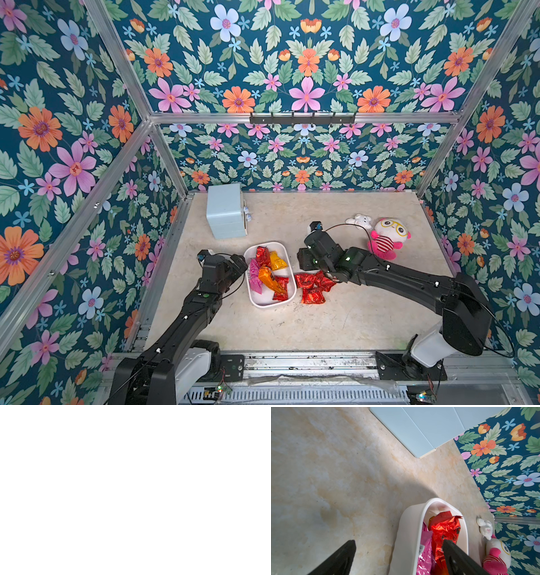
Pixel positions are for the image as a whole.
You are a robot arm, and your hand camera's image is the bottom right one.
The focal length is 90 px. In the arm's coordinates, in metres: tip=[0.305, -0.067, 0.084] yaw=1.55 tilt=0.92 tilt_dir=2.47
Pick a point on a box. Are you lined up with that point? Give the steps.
Box: pixel (410, 517)
Where the gripper would land, going straight down: (374, 533)
Gap right in the picture ≈ 0.041 m
Gap up in the picture ≈ 0.022 m
Picture right, in the arm's axes = (cos(yaw), sin(yaw)) = (cos(1.55), sin(1.55)) = (0.021, 1.000)
Picture up, in the arm's axes = (-sin(yaw), cos(yaw)) = (-1.000, 0.021)
Move = gap right × picture right + gap up × picture up = 0.041 × (0.021, 1.000) + 0.022 × (-1.000, 0.021) = (-0.021, 0.041) m
Goal = tip + move = (0.305, -0.067) + (-0.021, 0.041) = (0.284, -0.026) m
Length of the move = √((-0.021)² + 0.041²) = 0.046 m
Lined up (within 0.02 m)? 0.046 ≥ 0.02, so no
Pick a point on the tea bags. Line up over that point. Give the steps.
Tea bags: pixel (445, 529)
Where the gripper would land, going straight down: (374, 533)
Gap right in the picture ≈ 0.090 m
Gap up in the picture ≈ 0.005 m
Picture right, in the arm's axes = (cos(yaw), sin(yaw)) = (cos(1.55), sin(1.55)) = (0.021, 1.000)
Picture up, in the arm's axes = (-sin(yaw), cos(yaw)) = (-1.000, 0.021)
Move = gap right × picture right + gap up × picture up = 0.090 × (0.021, 1.000) + 0.005 × (-1.000, 0.021) = (-0.003, 0.090) m
Goal = tip + move = (0.305, -0.067) + (-0.003, 0.090) = (0.302, 0.023) m
Length of the move = √((-0.003)² + 0.090²) = 0.090 m
Lined up before moving (within 0.02 m)? 0.090 ≥ 0.02, so no
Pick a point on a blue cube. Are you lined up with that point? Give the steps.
Blue cube: pixel (424, 426)
Where the gripper would land, going straight down: (374, 533)
Gap right in the picture ≈ 0.047 m
Gap up in the picture ≈ 0.163 m
Picture right, in the arm's axes = (cos(yaw), sin(yaw)) = (cos(1.55), sin(1.55)) = (0.021, 1.000)
Picture up, in the arm's axes = (-sin(yaw), cos(yaw)) = (-1.000, 0.021)
Move = gap right × picture right + gap up × picture up = 0.047 × (0.021, 1.000) + 0.163 × (-1.000, 0.021) = (-0.162, 0.050) m
Goal = tip + move = (0.305, -0.067) + (-0.162, 0.050) = (0.143, -0.017) m
Length of the move = √((-0.162)² + 0.050²) = 0.170 m
Lined up (within 0.02 m)? 0.170 ≥ 0.02, so no
